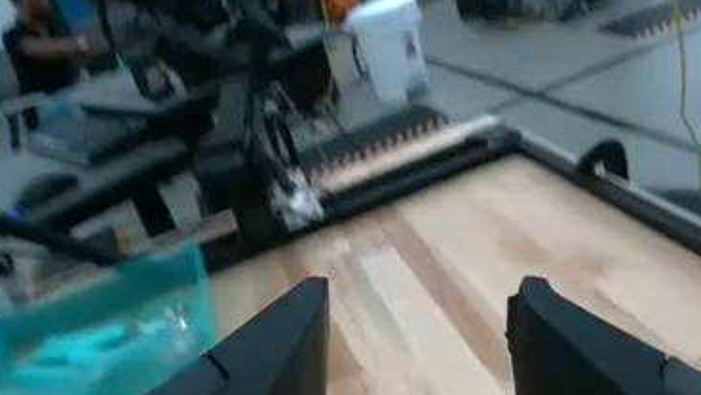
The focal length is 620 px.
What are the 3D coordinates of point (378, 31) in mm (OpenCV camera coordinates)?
(181, -1050, 3890)

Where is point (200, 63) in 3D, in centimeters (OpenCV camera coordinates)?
(-14.2, -12.7, 58.4)

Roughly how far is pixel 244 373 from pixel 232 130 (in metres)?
0.742

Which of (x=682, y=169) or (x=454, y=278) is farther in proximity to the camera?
(x=682, y=169)

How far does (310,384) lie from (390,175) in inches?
31.87

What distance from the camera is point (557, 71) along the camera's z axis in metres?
3.812

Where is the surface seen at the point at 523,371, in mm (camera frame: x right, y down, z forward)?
(28, 28, 98)

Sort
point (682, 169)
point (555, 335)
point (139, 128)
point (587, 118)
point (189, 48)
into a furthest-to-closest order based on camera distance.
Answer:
1. point (587, 118)
2. point (682, 169)
3. point (139, 128)
4. point (189, 48)
5. point (555, 335)

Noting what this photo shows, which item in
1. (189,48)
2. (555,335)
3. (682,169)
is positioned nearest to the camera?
(555,335)

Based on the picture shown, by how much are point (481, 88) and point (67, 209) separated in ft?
10.711

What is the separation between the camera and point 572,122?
10.315 feet

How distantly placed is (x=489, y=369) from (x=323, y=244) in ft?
1.097

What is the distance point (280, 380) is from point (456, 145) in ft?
2.883

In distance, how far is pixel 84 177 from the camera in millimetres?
1204

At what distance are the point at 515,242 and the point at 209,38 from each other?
0.385 meters

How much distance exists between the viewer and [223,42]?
609 millimetres

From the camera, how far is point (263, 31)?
616 millimetres

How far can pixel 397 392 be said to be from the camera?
52.0 centimetres

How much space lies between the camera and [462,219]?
752mm

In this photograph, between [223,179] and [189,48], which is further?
[223,179]

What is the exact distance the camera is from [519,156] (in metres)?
0.866

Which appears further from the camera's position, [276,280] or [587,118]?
[587,118]

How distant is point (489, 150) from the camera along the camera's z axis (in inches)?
34.78
